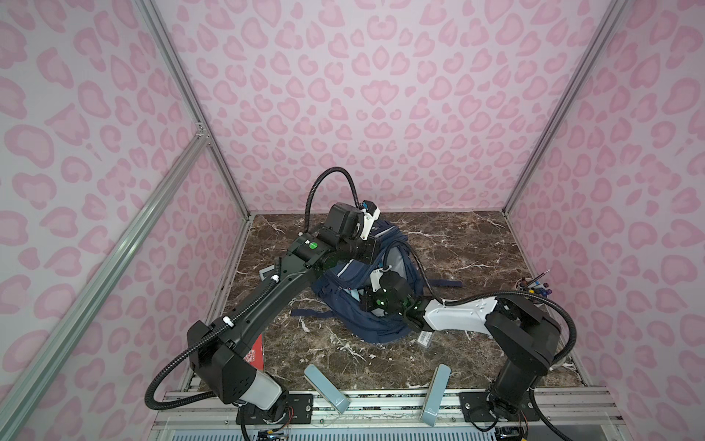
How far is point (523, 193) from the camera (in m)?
1.156
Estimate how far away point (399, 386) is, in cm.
78.6
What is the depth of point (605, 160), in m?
0.777
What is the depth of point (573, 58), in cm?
80.7
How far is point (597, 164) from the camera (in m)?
0.808
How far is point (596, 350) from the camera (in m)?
0.809
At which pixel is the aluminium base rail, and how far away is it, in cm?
(398, 416), 73.6 cm
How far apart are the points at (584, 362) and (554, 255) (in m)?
0.350
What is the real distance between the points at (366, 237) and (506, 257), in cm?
69.2
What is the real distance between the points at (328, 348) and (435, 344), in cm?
33.7
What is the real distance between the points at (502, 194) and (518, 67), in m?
0.515
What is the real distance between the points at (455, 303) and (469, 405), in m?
0.361
